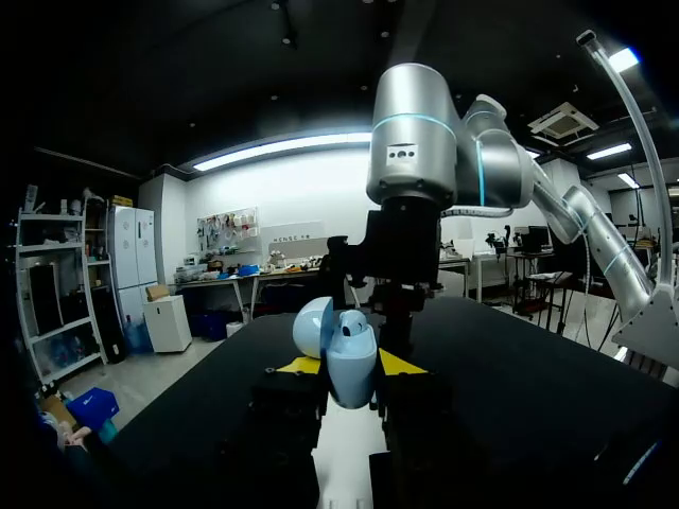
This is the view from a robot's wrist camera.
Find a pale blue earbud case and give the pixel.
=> (345, 354)
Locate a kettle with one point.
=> This image doesn't seem to have a kettle in it.
